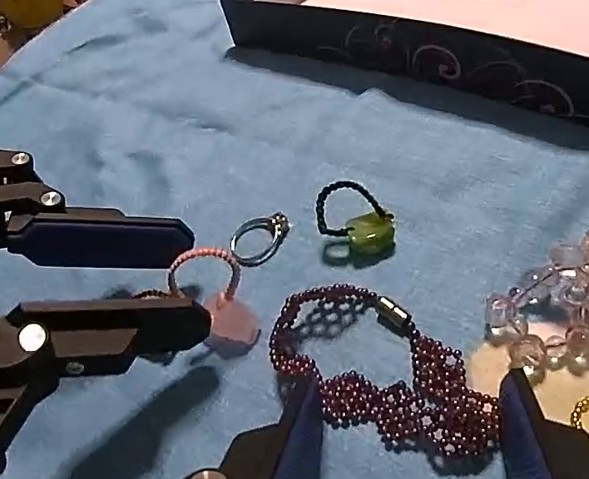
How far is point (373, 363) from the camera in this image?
0.447ft

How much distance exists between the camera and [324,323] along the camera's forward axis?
149mm

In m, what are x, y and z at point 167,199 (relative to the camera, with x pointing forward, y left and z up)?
(0.208, 0.053, 0.017)

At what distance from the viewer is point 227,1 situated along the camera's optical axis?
26.8cm

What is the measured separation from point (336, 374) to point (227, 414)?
0.034m

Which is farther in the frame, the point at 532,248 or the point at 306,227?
the point at 306,227

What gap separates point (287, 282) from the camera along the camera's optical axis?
16.4 cm

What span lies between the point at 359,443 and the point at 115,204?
5.91 inches

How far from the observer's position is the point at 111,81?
0.311m

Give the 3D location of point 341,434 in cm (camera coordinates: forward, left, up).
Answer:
(12.5, -1.1, -5.0)

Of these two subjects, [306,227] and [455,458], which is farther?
[306,227]

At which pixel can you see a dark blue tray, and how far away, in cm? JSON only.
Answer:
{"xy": [537, 79], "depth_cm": 17.4}

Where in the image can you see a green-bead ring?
(358, 229)

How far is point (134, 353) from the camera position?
0.127 m

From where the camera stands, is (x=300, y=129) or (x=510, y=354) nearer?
(x=510, y=354)

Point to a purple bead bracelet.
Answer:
[395, 378]

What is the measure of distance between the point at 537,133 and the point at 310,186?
89 millimetres

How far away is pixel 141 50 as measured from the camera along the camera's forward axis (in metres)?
0.331

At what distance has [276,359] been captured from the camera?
14.6 centimetres

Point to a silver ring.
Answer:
(259, 239)

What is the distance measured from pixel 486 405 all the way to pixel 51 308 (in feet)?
0.371
